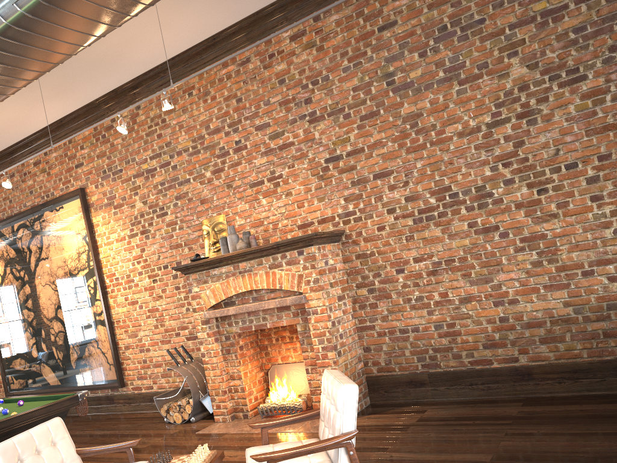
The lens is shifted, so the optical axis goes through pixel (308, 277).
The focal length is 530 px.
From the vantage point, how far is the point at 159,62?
6.53 meters

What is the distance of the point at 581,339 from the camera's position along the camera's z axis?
15.3 feet

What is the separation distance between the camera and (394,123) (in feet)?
17.4

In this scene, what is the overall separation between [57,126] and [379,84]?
5070mm

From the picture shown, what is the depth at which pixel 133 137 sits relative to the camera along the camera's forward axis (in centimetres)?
724

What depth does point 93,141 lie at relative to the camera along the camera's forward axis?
25.2 ft

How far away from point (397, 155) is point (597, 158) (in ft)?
5.79

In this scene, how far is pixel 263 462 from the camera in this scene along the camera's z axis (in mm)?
2965

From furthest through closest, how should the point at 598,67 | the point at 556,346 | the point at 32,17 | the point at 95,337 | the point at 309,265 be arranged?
the point at 95,337 → the point at 309,265 → the point at 556,346 → the point at 598,67 → the point at 32,17

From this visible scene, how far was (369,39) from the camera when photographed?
210 inches

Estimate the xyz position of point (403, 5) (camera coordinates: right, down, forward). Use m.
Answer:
(0.91, -2.61, 5.13)

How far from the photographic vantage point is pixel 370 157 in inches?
216

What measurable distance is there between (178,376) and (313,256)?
3.11m

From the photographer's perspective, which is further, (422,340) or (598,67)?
(422,340)

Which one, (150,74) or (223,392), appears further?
(150,74)

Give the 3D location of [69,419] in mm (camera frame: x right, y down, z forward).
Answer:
(-3727, 2225, 8336)

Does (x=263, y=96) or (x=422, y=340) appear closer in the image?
(x=422, y=340)

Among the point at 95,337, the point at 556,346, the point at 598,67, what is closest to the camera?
the point at 598,67

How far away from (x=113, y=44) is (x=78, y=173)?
8.68 ft

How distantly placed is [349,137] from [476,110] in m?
1.31

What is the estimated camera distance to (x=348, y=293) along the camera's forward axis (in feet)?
19.0

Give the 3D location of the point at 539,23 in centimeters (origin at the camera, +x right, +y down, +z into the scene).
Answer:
(196, -216, 454)

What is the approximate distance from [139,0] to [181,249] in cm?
359
